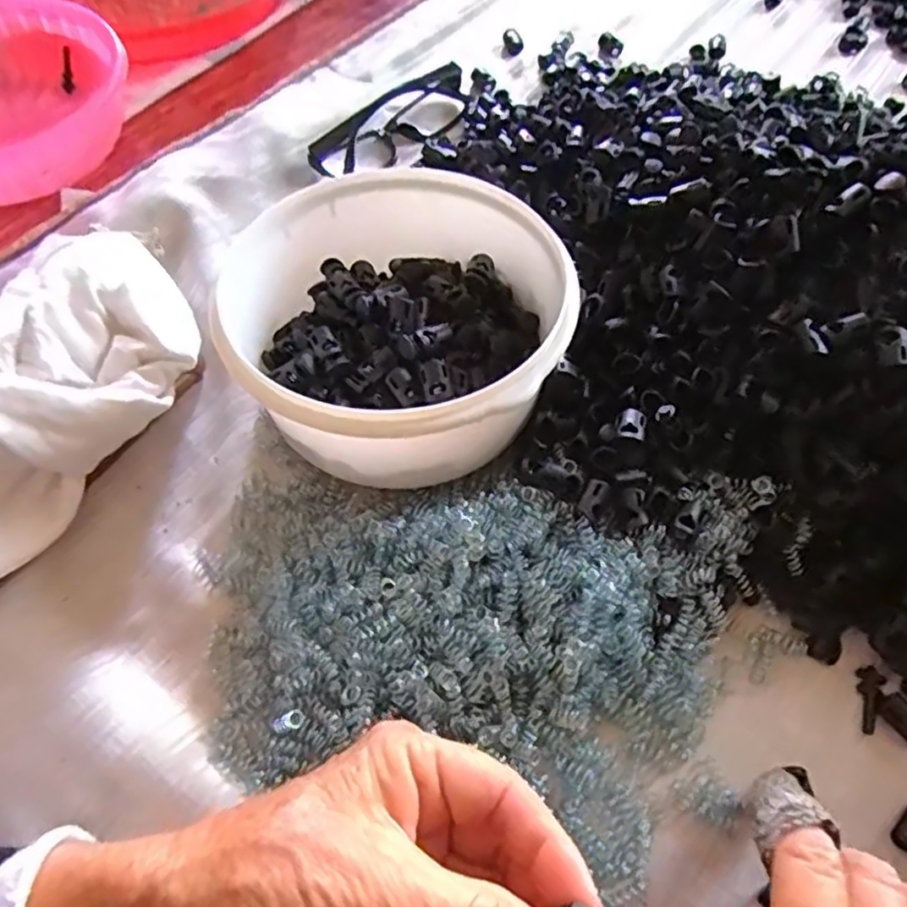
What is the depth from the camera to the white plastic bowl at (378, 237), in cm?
33.5
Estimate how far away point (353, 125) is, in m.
0.445
